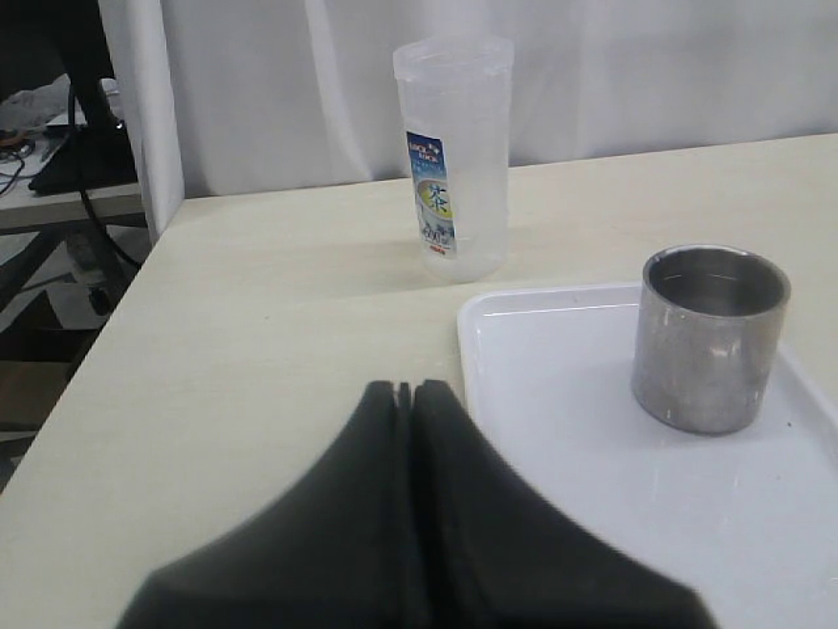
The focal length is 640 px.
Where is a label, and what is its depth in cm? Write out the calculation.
Location: (435, 210)
Endpoints: (422, 135), (442, 254)
Span in the image = √((442 − 422)² + (254 − 135)²) = 121 px
Physical span ≈ 9.3 cm
Distance from the camera = focal length × physical span ÷ span in the image = 640 × 9.3 ÷ 121 = 49.2 cm
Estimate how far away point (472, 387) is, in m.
0.393
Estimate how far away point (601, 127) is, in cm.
66.9
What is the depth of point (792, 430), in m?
0.350
